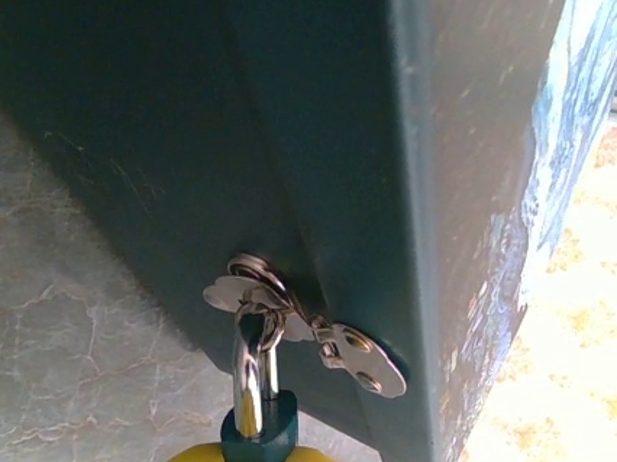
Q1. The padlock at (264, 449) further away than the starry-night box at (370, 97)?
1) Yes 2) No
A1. 1

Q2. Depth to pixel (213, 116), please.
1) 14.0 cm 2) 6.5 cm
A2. 2

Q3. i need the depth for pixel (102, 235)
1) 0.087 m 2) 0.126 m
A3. 2

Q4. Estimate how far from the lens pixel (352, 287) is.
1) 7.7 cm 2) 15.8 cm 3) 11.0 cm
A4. 1

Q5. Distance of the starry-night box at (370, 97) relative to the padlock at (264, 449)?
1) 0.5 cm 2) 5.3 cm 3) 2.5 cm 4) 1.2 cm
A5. 2

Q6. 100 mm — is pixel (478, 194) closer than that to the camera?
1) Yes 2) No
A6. 1

